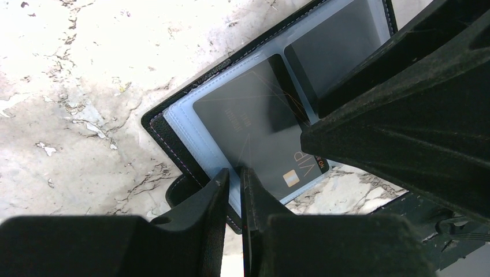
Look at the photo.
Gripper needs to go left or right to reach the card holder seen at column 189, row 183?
Left.
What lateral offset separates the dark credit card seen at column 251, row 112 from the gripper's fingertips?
Right by 1.0 centimeters.
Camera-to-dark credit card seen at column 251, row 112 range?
14.0 centimeters.
